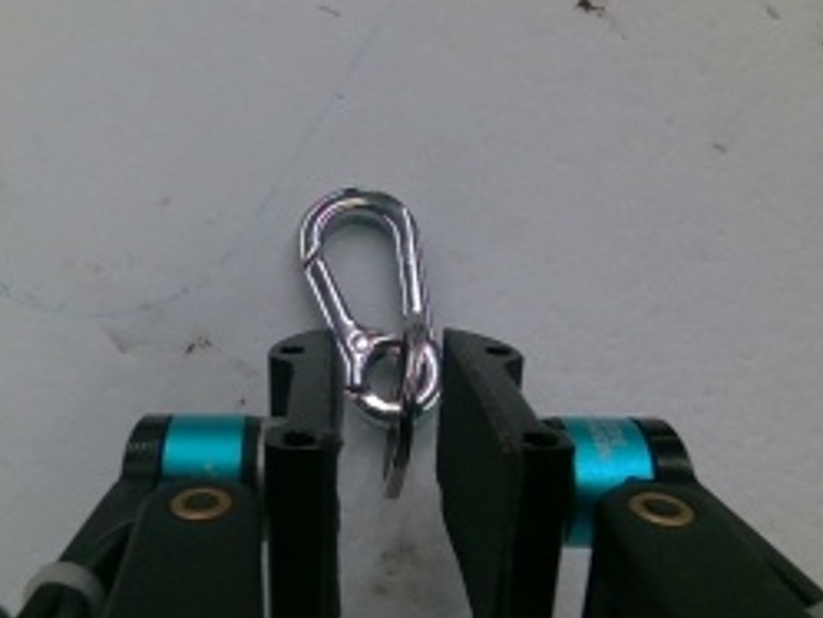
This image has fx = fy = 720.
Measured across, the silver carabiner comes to 0.02 m.
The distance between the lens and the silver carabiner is 0.14 m.
